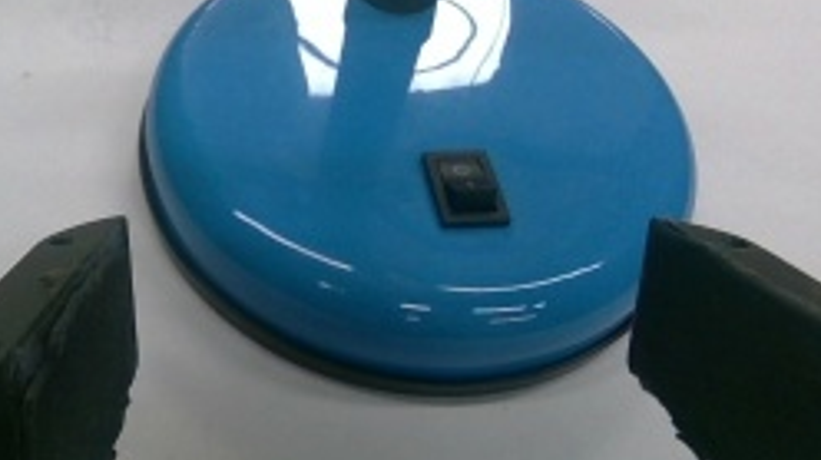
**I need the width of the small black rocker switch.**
1.4 centimeters

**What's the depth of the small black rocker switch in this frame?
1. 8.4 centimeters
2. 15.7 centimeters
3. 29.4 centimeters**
2. 15.7 centimeters

